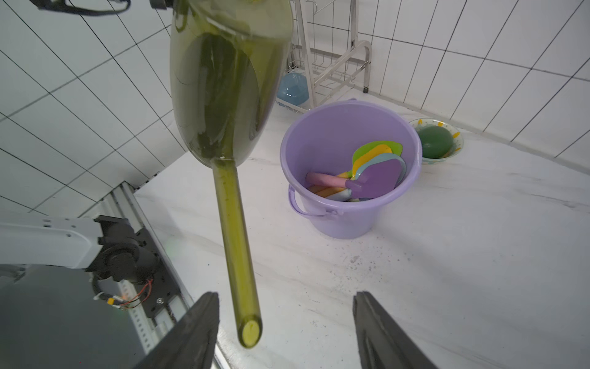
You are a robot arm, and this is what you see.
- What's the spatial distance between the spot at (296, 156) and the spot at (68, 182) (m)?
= 0.594
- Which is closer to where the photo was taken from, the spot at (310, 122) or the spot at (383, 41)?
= spot at (310, 122)
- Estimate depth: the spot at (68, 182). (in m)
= 0.526
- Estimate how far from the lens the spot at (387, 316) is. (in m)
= 0.075
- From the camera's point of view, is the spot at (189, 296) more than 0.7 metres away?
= No
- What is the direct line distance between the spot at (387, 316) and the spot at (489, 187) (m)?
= 0.527
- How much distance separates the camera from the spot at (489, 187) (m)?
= 0.431
